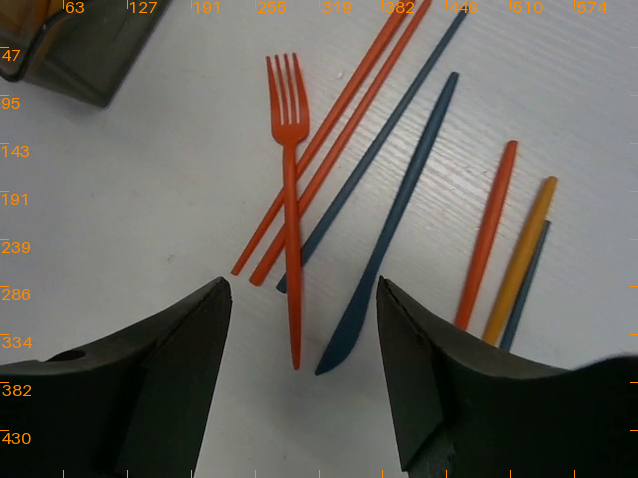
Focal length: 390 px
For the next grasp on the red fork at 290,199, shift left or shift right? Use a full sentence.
To bring the tool in line with the red fork at 290,199, nudge it left.
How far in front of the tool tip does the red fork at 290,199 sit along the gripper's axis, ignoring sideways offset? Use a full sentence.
Along the gripper's pointing direction, the red fork at 290,199 lies ahead of the fingertips by 8.1 centimetres.
